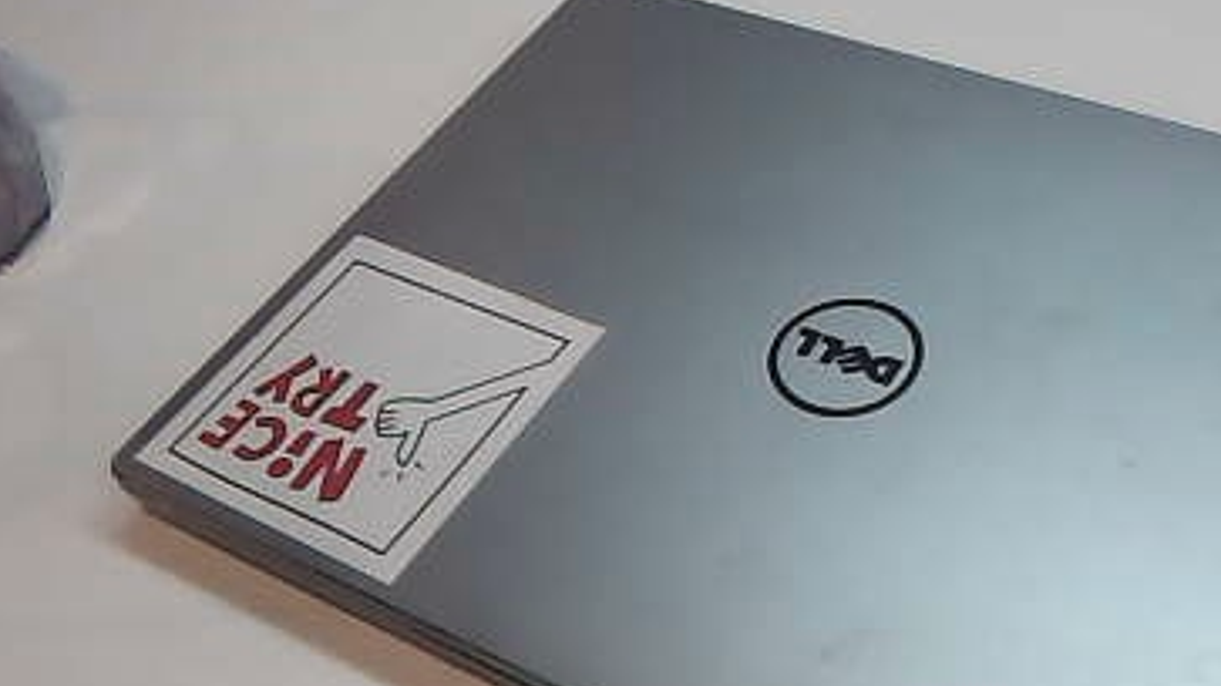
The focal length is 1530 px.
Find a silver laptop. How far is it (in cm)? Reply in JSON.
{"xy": [1000, 475], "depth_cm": 36.5}
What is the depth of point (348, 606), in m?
0.39
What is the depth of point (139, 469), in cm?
40.4
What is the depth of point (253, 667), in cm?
38.4
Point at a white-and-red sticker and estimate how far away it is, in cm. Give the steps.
Location: (358, 418)
Edge pixels: (263, 522), (470, 279)
Size in pixels = √((470 − 263)² + (522 − 279)²) = 319 px
Physical size ≈ 8.9 cm
Depth = focal length × physical size / size in pixels = 1530 × 8.9 / 319 = 42.7 cm
